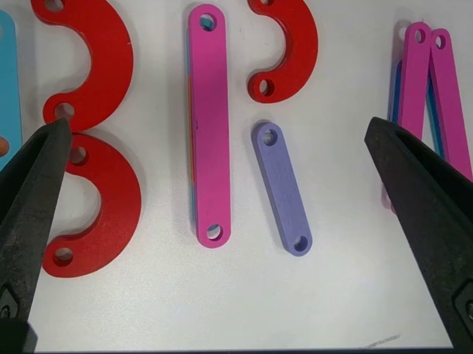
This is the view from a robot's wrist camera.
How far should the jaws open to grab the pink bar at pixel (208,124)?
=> It's about 0.021 m across.
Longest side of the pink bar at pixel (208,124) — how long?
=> I'd say 0.131 m.
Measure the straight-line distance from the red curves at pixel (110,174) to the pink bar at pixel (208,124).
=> They're about 0.058 m apart.
